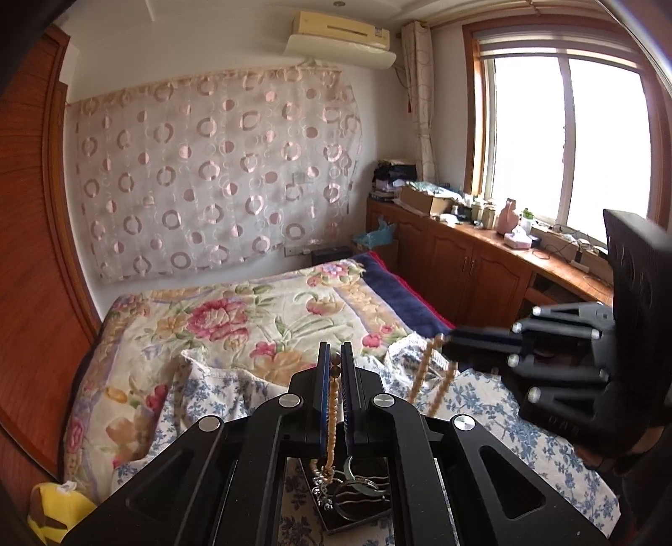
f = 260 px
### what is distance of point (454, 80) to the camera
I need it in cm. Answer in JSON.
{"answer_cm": 136.8}

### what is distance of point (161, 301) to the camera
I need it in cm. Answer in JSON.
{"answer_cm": 103.6}

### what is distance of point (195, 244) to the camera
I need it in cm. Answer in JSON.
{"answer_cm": 171.0}

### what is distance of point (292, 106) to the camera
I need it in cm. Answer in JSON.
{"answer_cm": 154.8}

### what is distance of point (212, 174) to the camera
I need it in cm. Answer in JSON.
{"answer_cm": 155.3}

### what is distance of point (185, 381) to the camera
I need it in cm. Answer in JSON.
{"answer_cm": 63.9}

